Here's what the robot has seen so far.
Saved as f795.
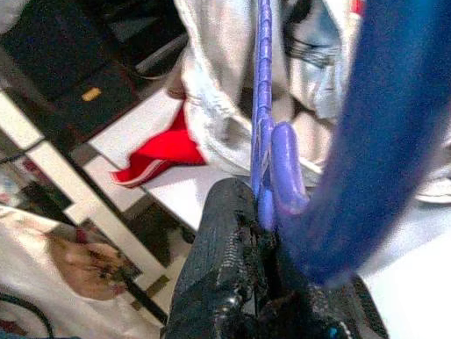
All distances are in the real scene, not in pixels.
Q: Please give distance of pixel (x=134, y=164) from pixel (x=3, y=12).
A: 21.8 cm
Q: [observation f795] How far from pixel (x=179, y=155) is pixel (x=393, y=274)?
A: 26.2 cm
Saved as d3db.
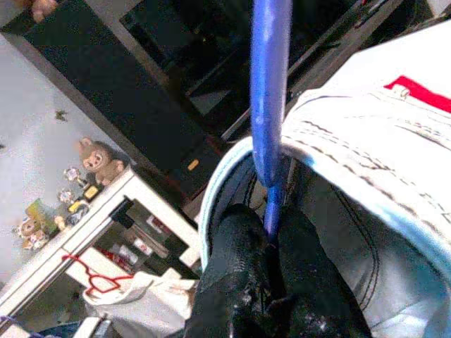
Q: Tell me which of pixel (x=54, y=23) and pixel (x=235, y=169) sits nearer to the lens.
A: pixel (x=235, y=169)
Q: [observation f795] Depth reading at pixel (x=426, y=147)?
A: 6.4 cm
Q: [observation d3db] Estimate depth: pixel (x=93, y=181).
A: 108.1 cm
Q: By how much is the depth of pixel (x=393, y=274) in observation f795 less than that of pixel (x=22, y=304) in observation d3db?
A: 76.5 cm
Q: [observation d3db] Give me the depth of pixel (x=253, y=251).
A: 6.7 cm
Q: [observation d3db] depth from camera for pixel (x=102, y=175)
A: 107.7 cm
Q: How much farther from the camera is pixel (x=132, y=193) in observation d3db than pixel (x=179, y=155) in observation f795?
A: 58.2 cm
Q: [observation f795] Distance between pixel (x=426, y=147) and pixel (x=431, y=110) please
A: 0.7 cm
